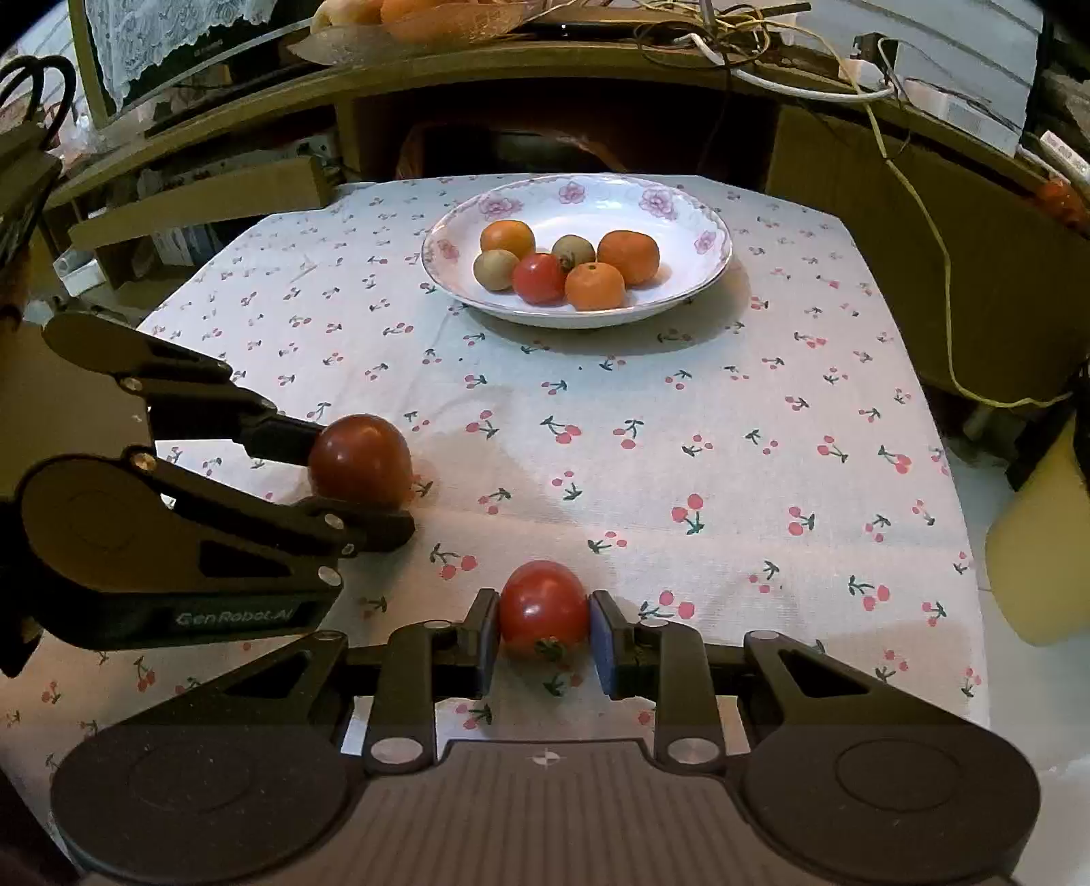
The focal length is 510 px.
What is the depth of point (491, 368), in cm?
24.2
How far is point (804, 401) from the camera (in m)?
0.215
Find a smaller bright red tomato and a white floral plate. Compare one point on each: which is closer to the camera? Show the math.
Smaller bright red tomato: pixel (543, 608), depth: about 12.6 cm
White floral plate: pixel (708, 225), depth: about 26.4 cm
Compare the depths: 12.6 < 26.4
Closer to the camera: smaller bright red tomato
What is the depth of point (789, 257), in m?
0.292
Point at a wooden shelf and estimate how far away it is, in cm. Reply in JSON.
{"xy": [545, 61], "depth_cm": 29.7}
